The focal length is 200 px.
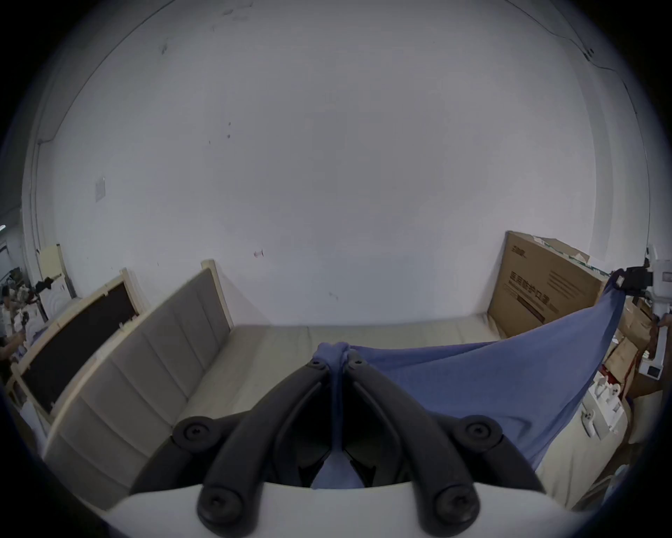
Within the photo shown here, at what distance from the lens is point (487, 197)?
2.352 feet

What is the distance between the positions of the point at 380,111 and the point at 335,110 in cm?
17.8

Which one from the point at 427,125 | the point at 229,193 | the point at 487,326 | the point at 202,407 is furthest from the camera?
the point at 487,326

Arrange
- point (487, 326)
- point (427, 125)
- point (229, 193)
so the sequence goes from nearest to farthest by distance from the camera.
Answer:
point (427, 125) → point (229, 193) → point (487, 326)

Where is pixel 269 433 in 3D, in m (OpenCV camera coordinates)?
(-0.020, 0.050, 0.045)

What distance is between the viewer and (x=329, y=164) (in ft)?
2.297

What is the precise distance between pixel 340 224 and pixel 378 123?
1.457 feet

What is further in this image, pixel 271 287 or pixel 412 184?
pixel 271 287

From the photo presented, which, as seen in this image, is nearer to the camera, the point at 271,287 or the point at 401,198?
the point at 401,198

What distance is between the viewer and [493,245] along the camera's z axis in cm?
80.7

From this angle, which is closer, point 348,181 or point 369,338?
point 348,181

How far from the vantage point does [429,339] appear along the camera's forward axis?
82.8 centimetres

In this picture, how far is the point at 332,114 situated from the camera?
61.5 cm

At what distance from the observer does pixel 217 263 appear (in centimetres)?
87.1

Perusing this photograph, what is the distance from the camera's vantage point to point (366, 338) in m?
0.880

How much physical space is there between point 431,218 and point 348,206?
361 millimetres

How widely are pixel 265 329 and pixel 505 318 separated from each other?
1.280m

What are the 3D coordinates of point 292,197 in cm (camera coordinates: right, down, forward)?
(-17.5, -29.3, 75.3)

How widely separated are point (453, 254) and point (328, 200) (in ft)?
2.045

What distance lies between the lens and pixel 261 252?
848mm

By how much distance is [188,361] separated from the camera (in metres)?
0.587

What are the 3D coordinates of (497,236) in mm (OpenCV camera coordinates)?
(822, -170, 788)

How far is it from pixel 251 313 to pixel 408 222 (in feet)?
2.909
